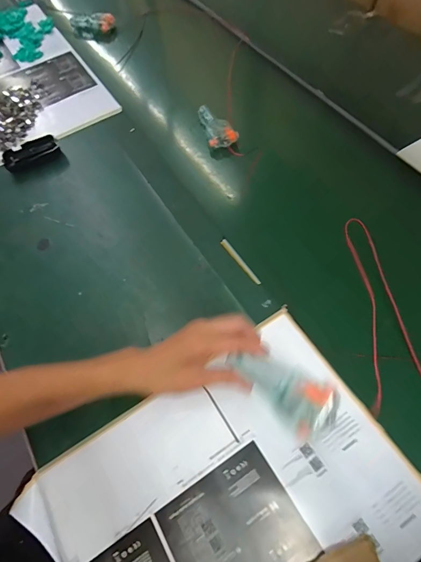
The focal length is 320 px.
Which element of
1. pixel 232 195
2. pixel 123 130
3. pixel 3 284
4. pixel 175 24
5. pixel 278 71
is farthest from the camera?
pixel 175 24

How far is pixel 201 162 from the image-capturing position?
0.666 m

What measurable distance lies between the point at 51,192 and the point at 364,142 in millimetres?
742

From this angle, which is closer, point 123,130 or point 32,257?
point 32,257

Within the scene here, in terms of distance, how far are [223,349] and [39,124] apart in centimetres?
69.3

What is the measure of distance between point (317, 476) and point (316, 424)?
11.0cm

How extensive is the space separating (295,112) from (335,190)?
0.229 meters

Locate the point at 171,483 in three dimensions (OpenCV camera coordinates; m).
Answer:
(-0.048, 0.249, 0.396)

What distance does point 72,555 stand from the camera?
0.371 metres

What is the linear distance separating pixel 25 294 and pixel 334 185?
2.541 ft

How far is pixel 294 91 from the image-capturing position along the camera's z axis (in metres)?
0.824

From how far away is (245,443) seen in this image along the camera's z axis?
410 mm

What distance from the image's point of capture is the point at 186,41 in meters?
1.090

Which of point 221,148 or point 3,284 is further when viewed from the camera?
point 221,148

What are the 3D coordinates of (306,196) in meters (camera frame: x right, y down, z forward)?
(0.265, -0.232, 0.889)

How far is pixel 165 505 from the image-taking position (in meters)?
0.387

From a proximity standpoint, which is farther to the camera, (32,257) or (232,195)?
(232,195)

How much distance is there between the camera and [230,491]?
0.389 meters

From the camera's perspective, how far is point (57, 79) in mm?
800

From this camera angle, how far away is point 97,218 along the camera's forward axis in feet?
1.935

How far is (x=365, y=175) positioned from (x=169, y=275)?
0.624 metres

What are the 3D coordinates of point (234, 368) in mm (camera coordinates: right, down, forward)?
(26, 96, 353)

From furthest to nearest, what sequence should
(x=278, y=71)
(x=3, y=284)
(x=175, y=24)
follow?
(x=175, y=24) > (x=278, y=71) > (x=3, y=284)
